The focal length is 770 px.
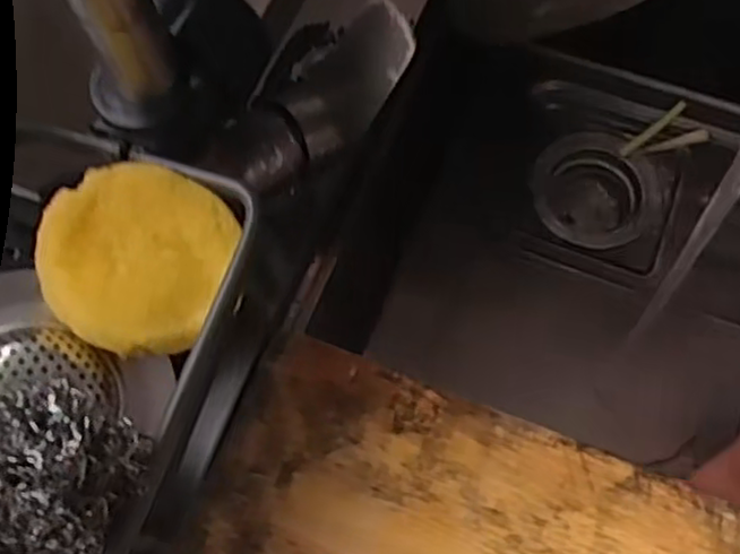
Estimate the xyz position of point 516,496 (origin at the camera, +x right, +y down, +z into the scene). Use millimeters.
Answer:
(64, 96, 339)

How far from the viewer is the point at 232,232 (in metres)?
0.26

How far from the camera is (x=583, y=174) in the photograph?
2.195ft

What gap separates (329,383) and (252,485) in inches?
2.24

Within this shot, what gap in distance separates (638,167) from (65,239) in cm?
52.0

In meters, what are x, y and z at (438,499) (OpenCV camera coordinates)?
(0.030, 0.098, 0.340)

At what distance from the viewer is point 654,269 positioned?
1.992 ft

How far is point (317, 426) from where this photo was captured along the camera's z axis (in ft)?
1.16

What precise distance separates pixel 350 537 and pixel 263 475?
48 mm

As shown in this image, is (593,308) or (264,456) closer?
(264,456)

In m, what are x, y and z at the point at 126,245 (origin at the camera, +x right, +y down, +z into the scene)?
(-0.077, -0.010, 0.245)

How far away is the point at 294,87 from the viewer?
41.8 centimetres

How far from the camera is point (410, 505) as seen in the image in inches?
13.37

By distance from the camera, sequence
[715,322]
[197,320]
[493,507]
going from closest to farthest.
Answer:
[197,320], [493,507], [715,322]

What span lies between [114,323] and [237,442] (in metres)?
0.13

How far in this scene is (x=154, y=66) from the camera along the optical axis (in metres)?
0.24

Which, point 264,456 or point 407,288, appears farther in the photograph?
point 407,288

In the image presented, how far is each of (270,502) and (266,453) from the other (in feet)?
0.07

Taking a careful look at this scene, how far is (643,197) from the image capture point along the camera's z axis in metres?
0.64

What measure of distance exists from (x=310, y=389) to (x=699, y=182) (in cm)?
42.1

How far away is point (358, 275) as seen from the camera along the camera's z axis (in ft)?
2.24

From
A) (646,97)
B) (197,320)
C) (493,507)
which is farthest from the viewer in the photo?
(646,97)

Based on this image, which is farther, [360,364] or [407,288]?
[407,288]
